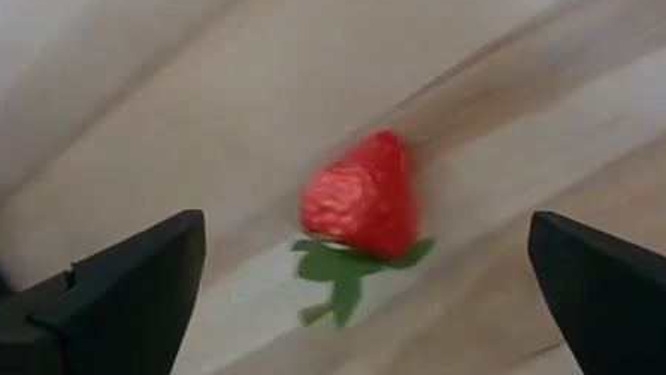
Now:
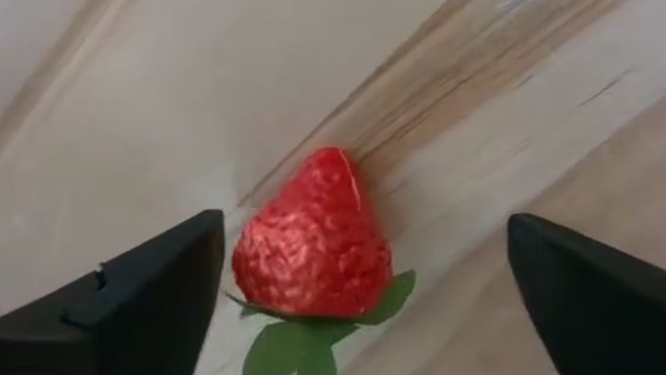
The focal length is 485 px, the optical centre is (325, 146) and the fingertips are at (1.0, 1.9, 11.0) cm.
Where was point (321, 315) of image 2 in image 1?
[361, 243]
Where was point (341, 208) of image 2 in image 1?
[389, 171]
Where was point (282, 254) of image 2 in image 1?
[342, 193]
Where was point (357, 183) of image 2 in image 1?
[404, 159]
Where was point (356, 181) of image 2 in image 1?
[404, 158]
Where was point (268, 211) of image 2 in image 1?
[334, 164]
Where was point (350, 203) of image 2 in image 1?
[396, 170]
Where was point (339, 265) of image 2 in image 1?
[382, 208]
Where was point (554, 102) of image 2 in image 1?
[564, 127]
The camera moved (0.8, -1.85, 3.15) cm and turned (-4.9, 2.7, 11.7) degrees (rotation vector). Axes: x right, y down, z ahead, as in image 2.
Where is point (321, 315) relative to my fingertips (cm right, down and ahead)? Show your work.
Same point in image 1: (361, 243)
Lens distortion: small
Without the rotation = (361, 243) rotated by (4.9, -2.7, -11.7) degrees = (352, 194)
Shift in y = 194 - 315 = -121 px
Pixels from centre = 194 - 146 = 48 px
Depth = (focal length × move down - pixels from centre × move ahead) / shift = (485 × (-1.85) - 48 × 3.15) / (-121) = (-897.25 - 151.2) / (-121) = -1048.45 / (-121) = 8.7 cm
Right of the camera = (x - centre x) × depth / focal length = (321 - 325) × 8.7 / 485 = -0.1 cm
Down from the camera = (y - centre y) × depth / focal length = (315 - 146) × 8.7 / 485 = 3.0 cm
Offset = (right, down, depth) - fingertips = (-0.1, 3.0, 8.7) - (1.0, 1.9, 11.0) = (-1.1, 1.1, -2.3) cm
Between the fingers? maybe
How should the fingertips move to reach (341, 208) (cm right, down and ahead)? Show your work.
Same point in image 1: (389, 171)
Lens distortion: small
Without the rotation = (389, 171) rotated by (4.9, -2.7, -11.7) degrees = (366, 119)
Shift in y = 119 - 208 = -89 px
Pixels from centre = 119 - 146 = -27 px
Depth = (focal length × move down - pixels from centre × move ahead) / shift = (485 × (-1.85) - (-27) × 3.15) / (-89) = (-897.25 - (-85.05)) / (-89) = -812.2 / (-89) = 9.1 cm
Right of the camera = (x - centre x) × depth / focal length = (341 - 325) × 9.1 / 485 = 0.3 cm
Down from the camera = (y - centre y) × depth / focal length = (208 - 146) × 9.1 / 485 = 1.2 cm
Offset = (right, down, depth) - fingertips = (0.3, 1.2, 9.1) - (1.0, 1.9, 11.0) = (-0.7, -0.7, -1.9) cm
Between the fingers? maybe
